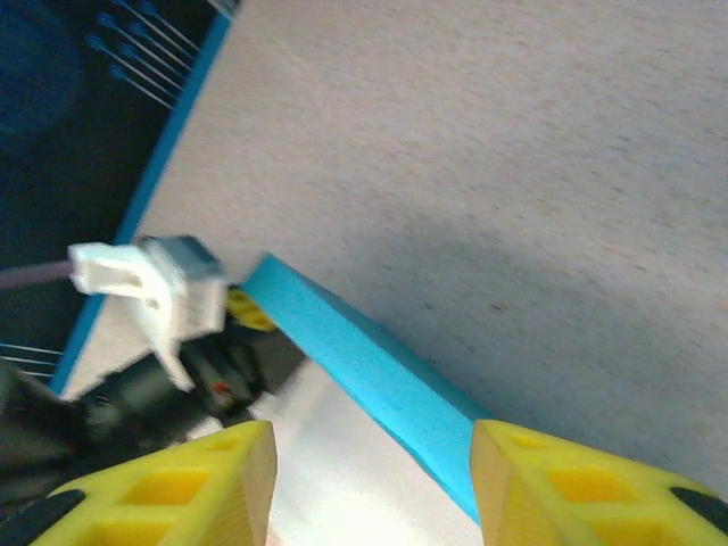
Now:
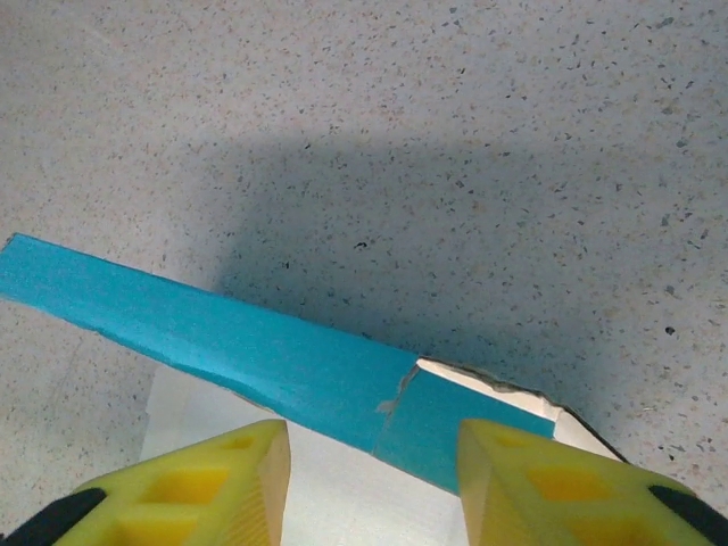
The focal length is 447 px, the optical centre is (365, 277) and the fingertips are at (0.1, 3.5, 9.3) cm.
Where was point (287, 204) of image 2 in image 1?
[440, 257]
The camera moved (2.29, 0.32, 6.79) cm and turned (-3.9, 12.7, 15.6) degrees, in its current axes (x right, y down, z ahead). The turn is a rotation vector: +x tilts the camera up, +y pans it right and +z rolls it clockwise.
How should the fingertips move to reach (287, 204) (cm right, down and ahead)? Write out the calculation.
Match in image 1: (440, 257)
Lens distortion: small
Without the rotation = (440, 257) rotated by (3.9, -12.7, -15.6) degrees = (329, 221)
Parallax in x = 329 - 287 = 42 px
Pixels from centre = 329 - 365 = -36 px
Depth = (focal length · move right - pixels from centre · move ahead) / parallax = (447 · 2.29 - (-36) · 6.79) / 42 = (1023.63 - (-244.44)) / 42 = 1268.07 / 42 = 30.2 cm
Right of the camera = (x - centre x) · depth / focal length = (287 - 365) · 30.2 / 447 = -5.3 cm
Down from the camera = (y - centre y) · depth / focal length = (204 - 277) · 30.2 / 447 = -4.9 cm
Offset = (right, down, depth) - fingertips = (-5.3, -4.9, 30.2) - (0.1, 3.5, 9.3) = (-5.4, -8.4, 20.9) cm
Between the fingers? no
